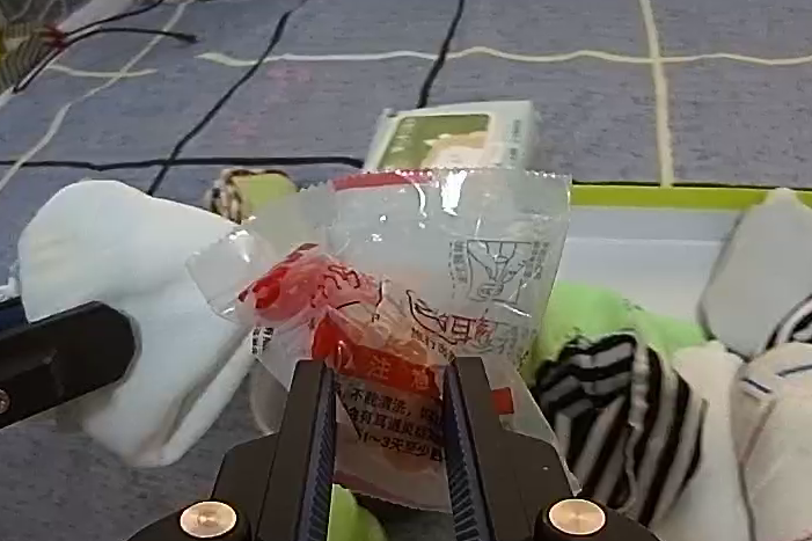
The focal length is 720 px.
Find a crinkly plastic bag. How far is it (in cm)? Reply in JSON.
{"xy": [367, 275], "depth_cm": 13.0}
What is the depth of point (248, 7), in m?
0.714
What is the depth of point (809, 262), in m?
0.269
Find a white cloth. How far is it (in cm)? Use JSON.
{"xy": [103, 242], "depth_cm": 15.9}
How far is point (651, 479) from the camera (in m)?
0.217
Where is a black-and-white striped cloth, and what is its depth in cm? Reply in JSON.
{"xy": [617, 404], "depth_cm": 23.7}
